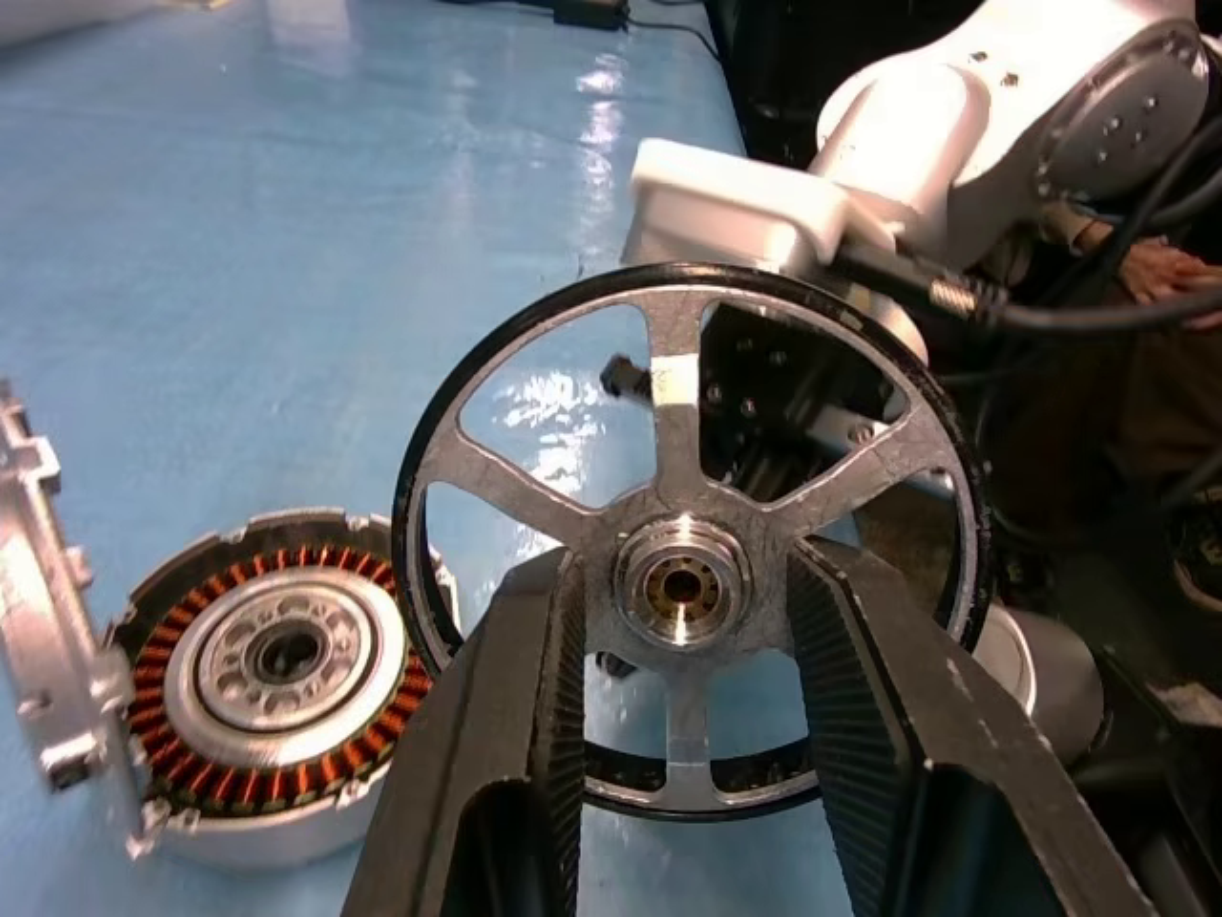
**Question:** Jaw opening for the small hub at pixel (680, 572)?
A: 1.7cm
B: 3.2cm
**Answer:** A: 1.7cm

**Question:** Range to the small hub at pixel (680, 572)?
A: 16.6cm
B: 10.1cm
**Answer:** B: 10.1cm

